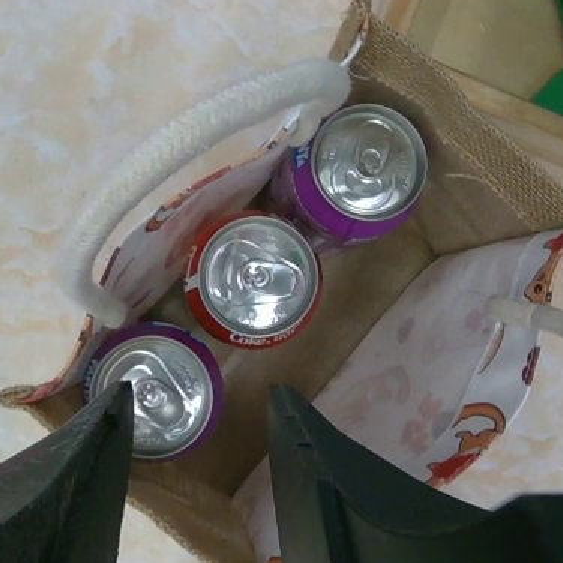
- What width must the gripper clear to close on the red can at (251, 284)? (Unit: centimetres) Tell me briefly.
- The red can at (251, 284): about 6.0 cm.
- what depth is the canvas bag at
(Unit: centimetres) Tell me briefly.
- 26.0 cm, roughly.
- Determine whether the purple can at (174, 374) or the pale handle at (314, 81) is closer to the camera. Tell me briefly.
- Looks like the pale handle.
